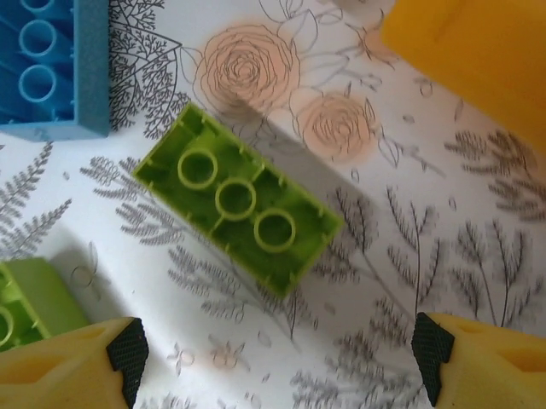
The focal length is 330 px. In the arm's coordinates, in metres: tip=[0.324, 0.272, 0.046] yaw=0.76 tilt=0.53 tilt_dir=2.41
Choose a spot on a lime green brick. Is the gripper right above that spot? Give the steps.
Lime green brick: at (239, 209)
Where the gripper would land: (282, 306)
Offset right in the picture ≈ -0.013 m
Offset up in the picture ≈ 0.036 m
Picture right, in the arm's axes = (cos(yaw), sin(yaw)) = (cos(0.76), sin(0.76)) = (0.725, 0.689)
Picture up, in the arm's axes = (-sin(yaw), cos(yaw)) = (-0.689, 0.725)
Move = offset right * picture right + offset up * picture up = -0.013 * (0.725, 0.689) + 0.036 * (-0.689, 0.725) = (-0.034, 0.017) m
New position = tip + move = (0.324, 0.272) + (-0.034, 0.017) = (0.290, 0.289) m
Distance to move = sqrt((-0.034)^2 + 0.017^2) = 0.038 m
Lined up (within 0.02 m)? 0.038 >= 0.02, so no
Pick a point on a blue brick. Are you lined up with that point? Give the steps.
Blue brick: at (51, 68)
Where the gripper would land: (282, 306)
Offset right in the picture ≈ -0.077 m
Offset up in the picture ≈ 0.086 m
Picture right, in the arm's axes = (cos(yaw), sin(yaw)) = (cos(0.76), sin(0.76)) = (0.725, 0.689)
Picture up, in the arm's axes = (-sin(yaw), cos(yaw)) = (-0.689, 0.725)
Move = offset right * picture right + offset up * picture up = -0.077 * (0.725, 0.689) + 0.086 * (-0.689, 0.725) = (-0.115, 0.009) m
New position = tip + move = (0.324, 0.272) + (-0.115, 0.009) = (0.209, 0.281) m
Distance to move = sqrt((-0.115)^2 + 0.009^2) = 0.115 m
Lined up (within 0.02 m)? 0.115 >= 0.02, so no
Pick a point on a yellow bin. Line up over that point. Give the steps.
Yellow bin: at (478, 60)
Where the gripper would land: (282, 306)
Offset right in the picture ≈ 0.058 m
Offset up in the picture ≈ 0.074 m
Picture right, in the arm's axes = (cos(yaw), sin(yaw)) = (cos(0.76), sin(0.76)) = (0.725, 0.689)
Picture up, in the arm's axes = (-sin(yaw), cos(yaw)) = (-0.689, 0.725)
Move = offset right * picture right + offset up * picture up = 0.058 * (0.725, 0.689) + 0.074 * (-0.689, 0.725) = (-0.009, 0.094) m
New position = tip + move = (0.324, 0.272) + (-0.009, 0.094) = (0.315, 0.366) m
Distance to move = sqrt((-0.009)^2 + 0.094^2) = 0.094 m
Lined up before moving (within 0.02 m)? 0.094 >= 0.02, so no
